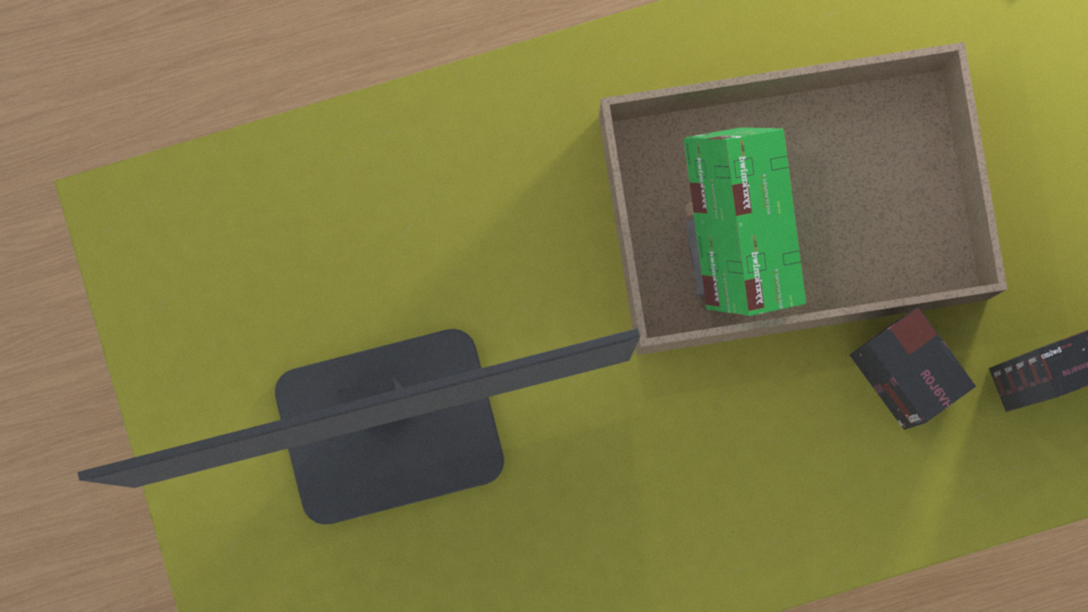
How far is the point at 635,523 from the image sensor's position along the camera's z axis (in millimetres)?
2818

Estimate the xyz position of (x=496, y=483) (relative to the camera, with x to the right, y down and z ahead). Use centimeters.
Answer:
(-5.1, 18.9, 282.2)

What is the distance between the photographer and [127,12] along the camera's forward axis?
3542 millimetres

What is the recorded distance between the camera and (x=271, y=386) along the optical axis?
283.1cm

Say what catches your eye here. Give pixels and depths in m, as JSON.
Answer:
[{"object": "box", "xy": [744, 220], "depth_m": 2.662}]

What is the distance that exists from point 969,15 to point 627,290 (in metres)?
0.477

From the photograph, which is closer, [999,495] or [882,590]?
[999,495]

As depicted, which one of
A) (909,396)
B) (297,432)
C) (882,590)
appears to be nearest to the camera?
(297,432)

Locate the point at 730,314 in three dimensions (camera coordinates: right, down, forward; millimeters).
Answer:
(199, 10, 2834)

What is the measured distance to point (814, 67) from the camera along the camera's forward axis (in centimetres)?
274.0

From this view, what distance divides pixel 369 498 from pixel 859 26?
731mm

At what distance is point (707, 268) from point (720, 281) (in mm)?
27

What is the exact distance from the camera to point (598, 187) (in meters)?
2.850

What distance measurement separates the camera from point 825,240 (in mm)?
2841

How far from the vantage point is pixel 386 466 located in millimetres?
2813

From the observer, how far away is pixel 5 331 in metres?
3.504

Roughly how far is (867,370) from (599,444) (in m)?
0.294

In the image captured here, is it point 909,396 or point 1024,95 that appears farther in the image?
point 1024,95
